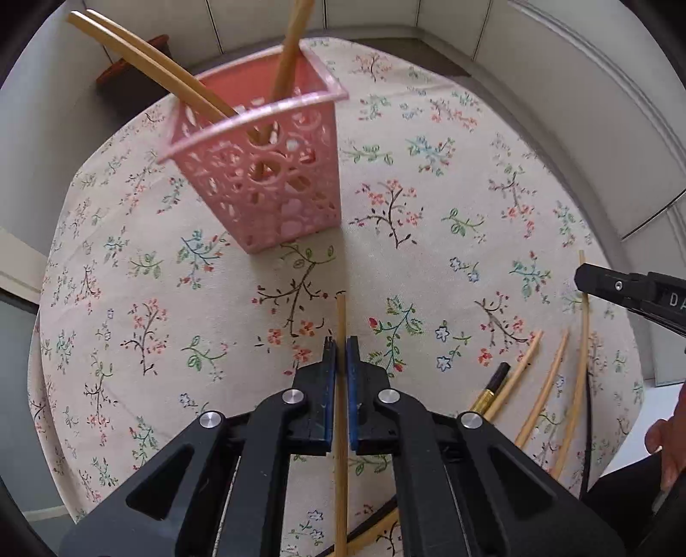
<question>Compute the depth of the spot at x=531, y=313 in camera coordinates. Measure in cm. Round it. Use a full sentence.</question>
<answer>The camera is separated from the spot at x=531, y=313 by 15 centimeters.</answer>
<question>Compare the depth of the spot at x=408, y=144 and the spot at x=501, y=365; which is closer to the camera? Use a full sentence.</question>
<answer>In this photo, of the spot at x=408, y=144 and the spot at x=501, y=365, the one closer to the camera is the spot at x=501, y=365.</answer>
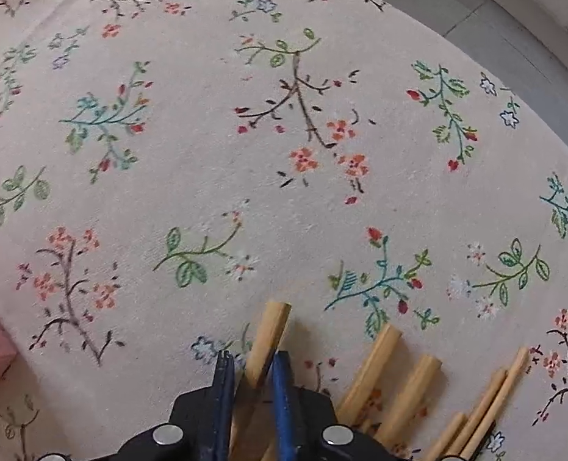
<question>Compute the depth of the spot at x=35, y=55 in camera coordinates. Measure in cm. Round it. Use a full sentence.</question>
<answer>The camera is separated from the spot at x=35, y=55 by 14 centimeters.</answer>
<question>Compare the depth of the spot at x=237, y=246 and the spot at x=183, y=51; which is closer to the camera? Use a full sentence.</question>
<answer>In this photo, of the spot at x=237, y=246 and the spot at x=183, y=51, the one closer to the camera is the spot at x=237, y=246.</answer>
